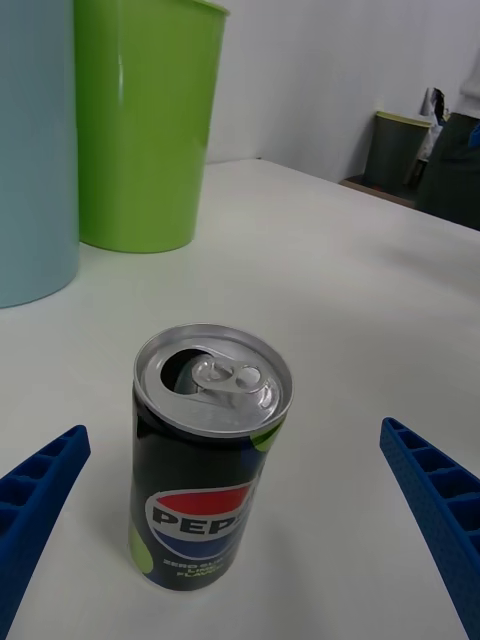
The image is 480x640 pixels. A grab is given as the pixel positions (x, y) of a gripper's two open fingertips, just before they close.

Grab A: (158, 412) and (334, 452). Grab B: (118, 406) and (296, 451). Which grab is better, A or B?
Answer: B

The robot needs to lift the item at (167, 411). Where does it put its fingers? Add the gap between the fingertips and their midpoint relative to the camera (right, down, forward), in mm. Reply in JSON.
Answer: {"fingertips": [[104, 413], [304, 444]], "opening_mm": 74, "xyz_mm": [-12, 40, 144]}

